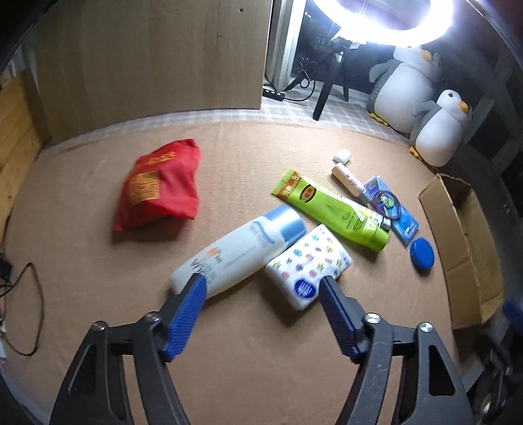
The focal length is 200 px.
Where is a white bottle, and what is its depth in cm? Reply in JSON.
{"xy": [229, 260], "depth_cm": 18.0}
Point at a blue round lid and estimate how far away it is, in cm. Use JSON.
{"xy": [422, 253], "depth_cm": 22.2}
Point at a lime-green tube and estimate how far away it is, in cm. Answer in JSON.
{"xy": [296, 189], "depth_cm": 25.1}
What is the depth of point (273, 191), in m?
0.255
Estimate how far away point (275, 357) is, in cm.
16.4
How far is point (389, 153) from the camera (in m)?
0.345
